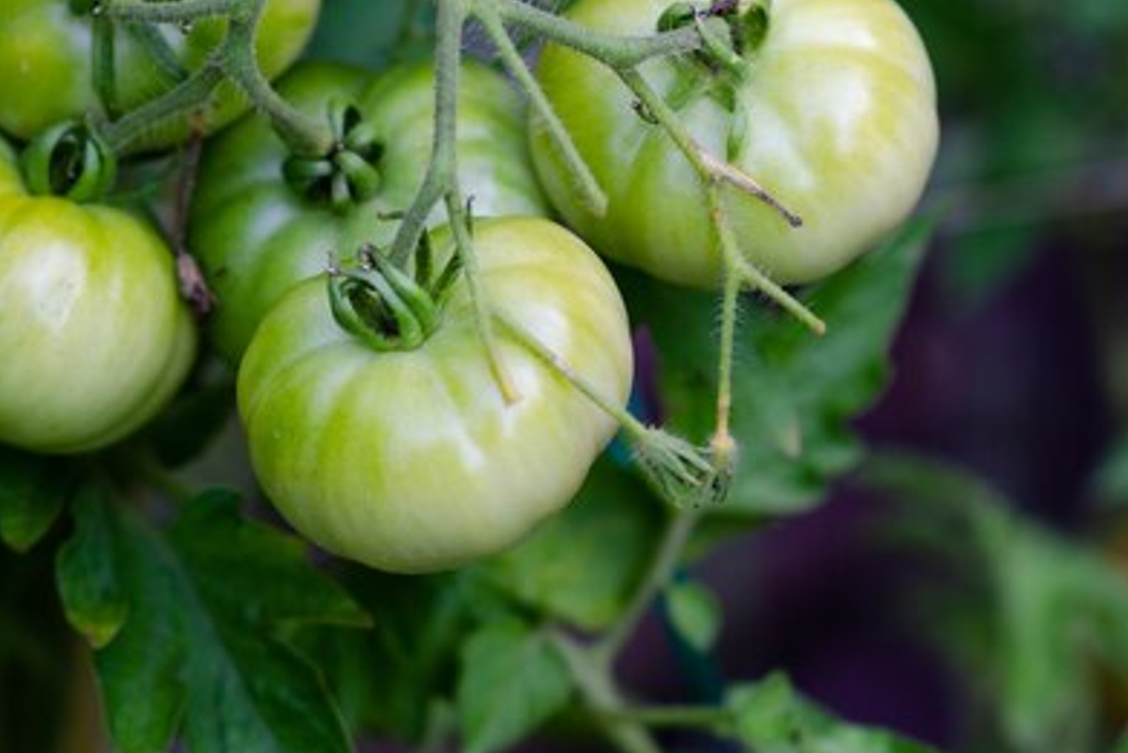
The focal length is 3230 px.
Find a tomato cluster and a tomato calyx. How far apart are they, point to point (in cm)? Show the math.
Tomato cluster: pixel (307, 229), depth ≈ 57.9 cm
Tomato calyx: pixel (390, 298), depth ≈ 53.2 cm
Gap across the image ≈ 2.1 cm
Depth gap = 57.9 − 53.2 = 4.7 cm
Straight-line distance = √(gap across the image² + depth gap²) = √(2.1² + 4.7²) = 5.1 cm
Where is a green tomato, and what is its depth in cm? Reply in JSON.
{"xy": [757, 122], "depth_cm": 55.7}
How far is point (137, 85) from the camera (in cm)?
58.0
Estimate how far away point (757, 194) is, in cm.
54.6
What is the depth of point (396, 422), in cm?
53.0
